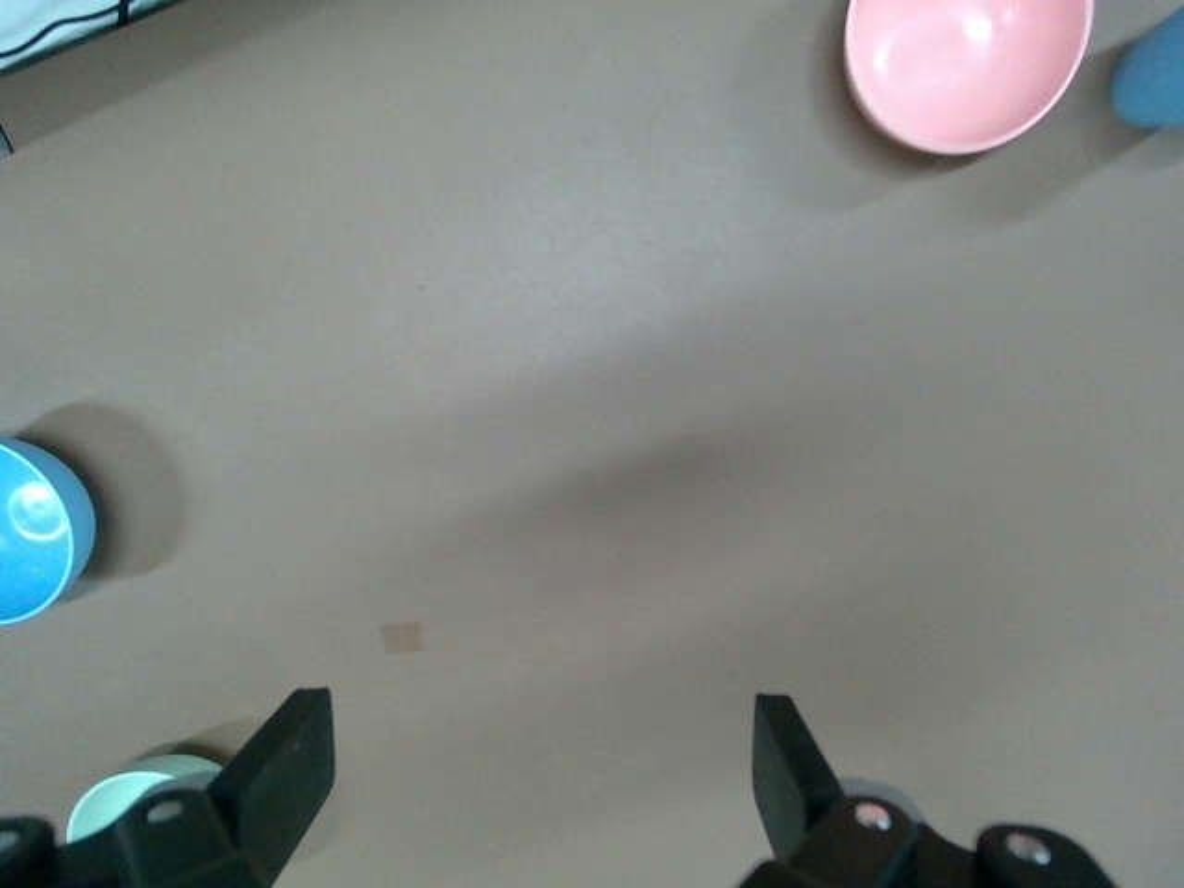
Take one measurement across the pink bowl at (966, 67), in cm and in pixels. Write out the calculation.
Real span ≈ 12.4 cm
Edges: (848, 77), (1072, 77)
Span in the image = 1072 - 848 = 224 px
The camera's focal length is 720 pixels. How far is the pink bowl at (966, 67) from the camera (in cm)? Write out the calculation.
Distance = focal length * real span / span in the image = 720 * 12.4 / 224 = 39.9 cm
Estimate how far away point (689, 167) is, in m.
0.47
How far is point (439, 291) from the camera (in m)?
0.49
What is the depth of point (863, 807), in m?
0.10
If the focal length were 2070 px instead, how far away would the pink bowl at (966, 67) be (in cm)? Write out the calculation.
Distance = focal length * real span / span in the image = 2070 * 12.4 / 224 = 114.6 cm
